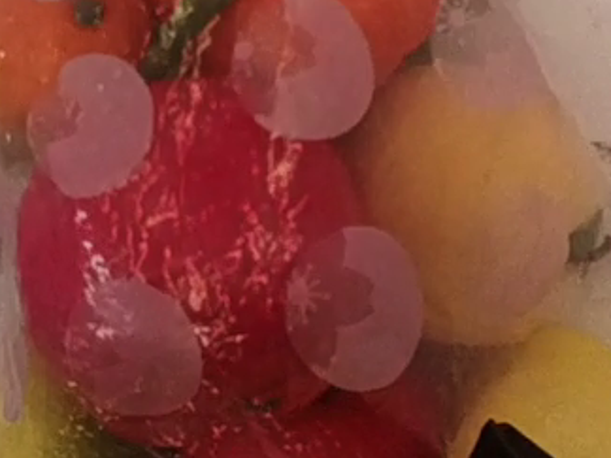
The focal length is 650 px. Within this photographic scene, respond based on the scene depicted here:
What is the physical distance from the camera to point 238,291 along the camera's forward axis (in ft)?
0.392

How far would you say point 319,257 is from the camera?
4.81 inches

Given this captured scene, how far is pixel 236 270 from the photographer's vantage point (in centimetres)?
11.9

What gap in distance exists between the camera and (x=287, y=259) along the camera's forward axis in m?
0.121

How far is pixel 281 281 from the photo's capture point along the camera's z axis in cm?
12.1

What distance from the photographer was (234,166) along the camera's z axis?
0.119 m

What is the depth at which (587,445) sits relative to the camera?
0.151 m

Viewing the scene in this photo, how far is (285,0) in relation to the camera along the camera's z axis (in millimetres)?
117

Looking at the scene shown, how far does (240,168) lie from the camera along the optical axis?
0.119 m
